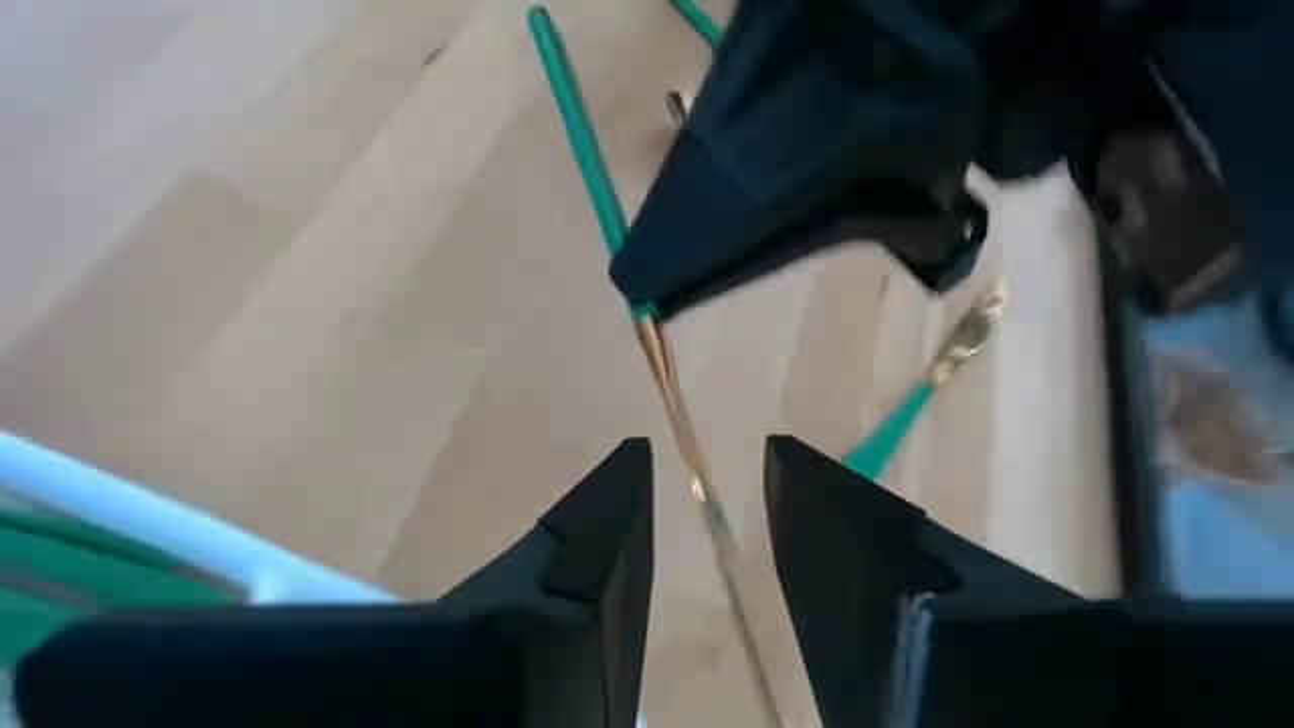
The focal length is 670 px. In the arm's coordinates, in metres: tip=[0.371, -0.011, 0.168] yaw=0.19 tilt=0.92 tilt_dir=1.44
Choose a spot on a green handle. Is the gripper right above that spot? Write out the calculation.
Green handle: pixel (870, 456)
Spot straight below the gripper: (495, 613)
Error right in the picture ≈ 0.186 m
Error up in the picture ≈ 0.086 m
Picture right, in the arm's axes = (cos(yaw), sin(yaw)) = (cos(0.19), sin(0.19)) = (0.982, 0.189)
Picture up, in the arm's axes = (-sin(yaw), cos(yaw)) = (-0.189, 0.982)
Move = error right × picture right + error up × picture up = 0.186 × (0.982, 0.189) + 0.086 × (-0.189, 0.982) = (0.166, 0.120) m
Goal = tip + move = (0.371, -0.011) + (0.166, 0.120) = (0.537, 0.109) m
Distance to move = √(0.166² + 0.120²) = 0.205 m
Lined up (within 0.02 m)? 0.205 ≥ 0.02, so no
